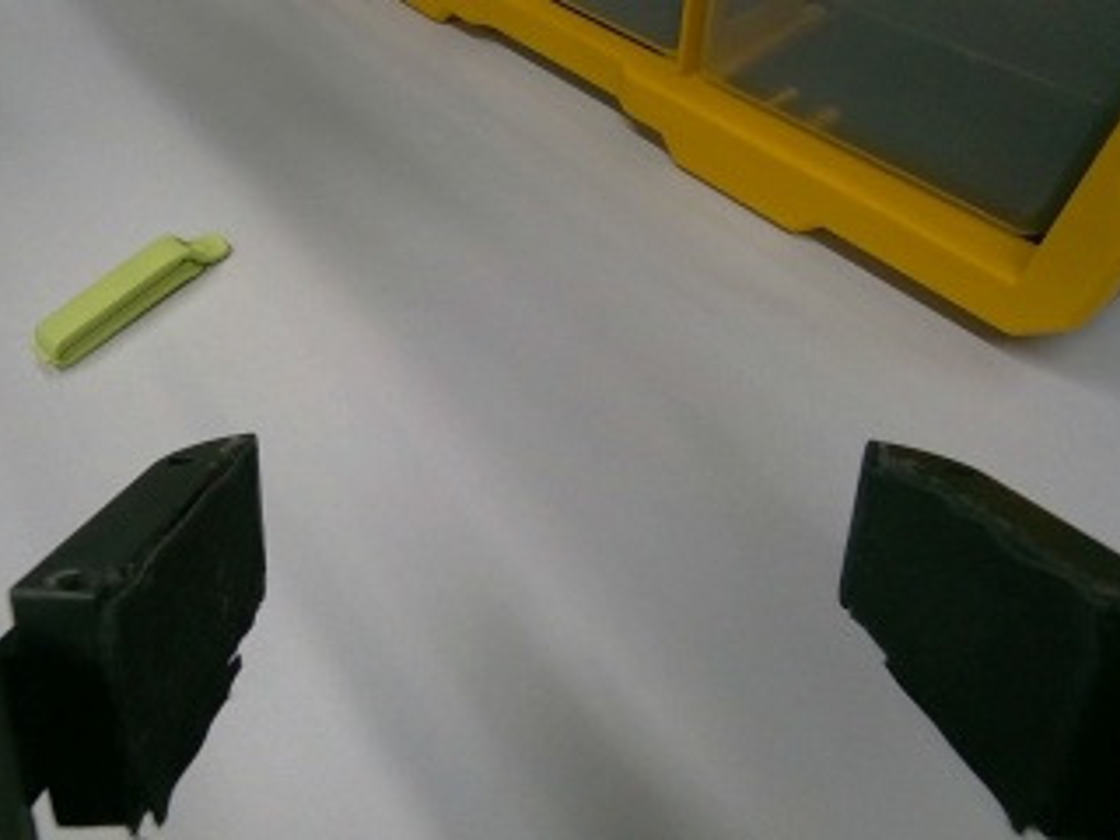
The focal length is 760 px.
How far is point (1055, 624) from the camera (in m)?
0.066
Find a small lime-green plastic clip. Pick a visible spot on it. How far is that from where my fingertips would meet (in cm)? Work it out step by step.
Where the fingertips would meet: pixel (538, 478), depth ≈ 11.2 cm
Small lime-green plastic clip: pixel (173, 257), depth ≈ 24.0 cm
Forward = object depth − fingertip depth = 24.0 − 11.2 = 12.8 cm
Right of the fingertips ≈ -10.5 cm
Down from the fingertips ≈ -6.1 cm
Total distance = √(forward² + right² + down²) = √(12.8² + (-10.5)² + (-6.1)²) = 17.6 cm
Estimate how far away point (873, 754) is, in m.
0.148
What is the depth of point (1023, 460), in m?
0.181
